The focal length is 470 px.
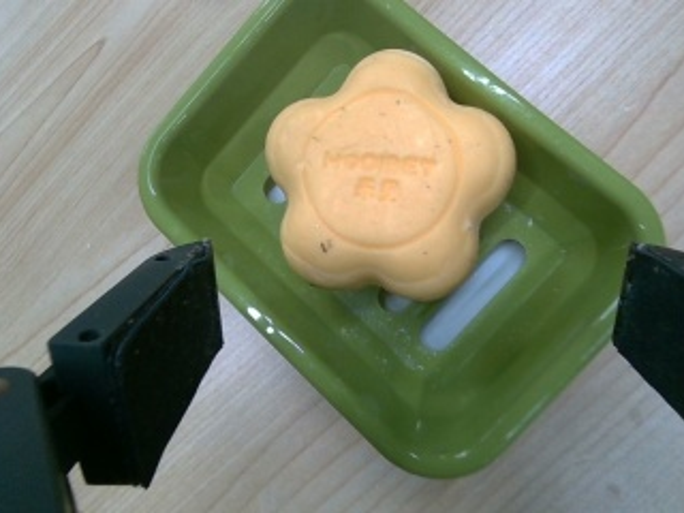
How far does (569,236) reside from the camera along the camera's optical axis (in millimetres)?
133

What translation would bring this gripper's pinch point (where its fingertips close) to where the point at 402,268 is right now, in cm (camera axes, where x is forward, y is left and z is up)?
(-0.2, 0.2, -0.1)

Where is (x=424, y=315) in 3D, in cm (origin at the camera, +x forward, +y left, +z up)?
(14.1, -2.5, -1.8)

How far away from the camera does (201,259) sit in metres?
0.089

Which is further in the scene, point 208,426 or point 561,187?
point 208,426

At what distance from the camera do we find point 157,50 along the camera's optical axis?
6.96 inches

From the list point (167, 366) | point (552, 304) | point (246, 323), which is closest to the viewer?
point (167, 366)

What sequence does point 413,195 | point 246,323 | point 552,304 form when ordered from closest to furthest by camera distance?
1. point 413,195
2. point 552,304
3. point 246,323

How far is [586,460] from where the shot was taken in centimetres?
13.8

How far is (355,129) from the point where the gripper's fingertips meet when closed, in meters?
0.035

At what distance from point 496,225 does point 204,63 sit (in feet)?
0.394

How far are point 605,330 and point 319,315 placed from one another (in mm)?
76

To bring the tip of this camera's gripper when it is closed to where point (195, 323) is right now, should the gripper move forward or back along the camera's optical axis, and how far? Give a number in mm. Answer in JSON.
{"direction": "back", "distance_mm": 24}

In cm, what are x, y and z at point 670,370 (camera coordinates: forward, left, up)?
(7.8, -5.8, -2.0)

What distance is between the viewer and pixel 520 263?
14.0 centimetres

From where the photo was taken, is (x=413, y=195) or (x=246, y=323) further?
(x=246, y=323)

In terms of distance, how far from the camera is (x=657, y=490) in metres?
0.134

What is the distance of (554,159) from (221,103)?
0.094 meters

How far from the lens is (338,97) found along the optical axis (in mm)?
115

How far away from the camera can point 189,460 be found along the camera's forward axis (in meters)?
0.165

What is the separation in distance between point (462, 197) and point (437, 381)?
0.060m

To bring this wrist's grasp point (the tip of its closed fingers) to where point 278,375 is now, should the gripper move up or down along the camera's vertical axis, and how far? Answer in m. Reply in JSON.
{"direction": "down", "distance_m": 0.038}

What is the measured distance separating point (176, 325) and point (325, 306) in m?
0.064

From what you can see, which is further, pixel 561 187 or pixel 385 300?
pixel 385 300

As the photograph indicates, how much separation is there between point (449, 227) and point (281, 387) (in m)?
0.087

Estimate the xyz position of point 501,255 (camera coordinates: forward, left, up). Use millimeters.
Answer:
(141, -49, 0)

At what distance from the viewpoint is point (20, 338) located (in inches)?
7.14
